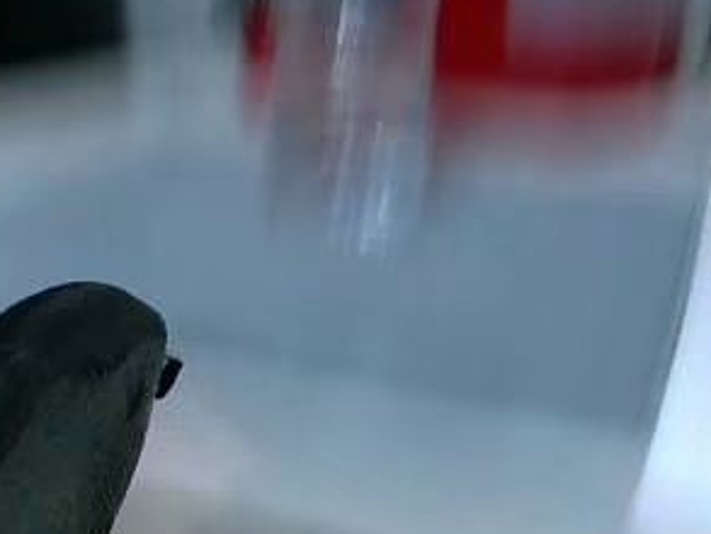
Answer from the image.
(1) Distance to the surface at (651, 285) exceeds distance to the surface at (658, 474) by how much?
A. 7.4 inches
B. 3.5 inches
Solution: B
(2) Say whether the surface at (44, 433) is located less than 7 inches from the camera that shot this.
A. No
B. Yes
Solution: B
(3) Work out how far the surface at (8, 508) is from the camera's viewpoint.
A. 4.4 inches
B. 2.7 inches
C. 7.3 inches
Solution: B
(4) what is distance of the surface at (646, 324) to the camera
A. 5.5 inches
B. 10.0 inches
Solution: B
(5) Report the depth value at the surface at (141, 384).
A. 6.8 inches
B. 3.9 inches
C. 2.2 inches
Solution: B
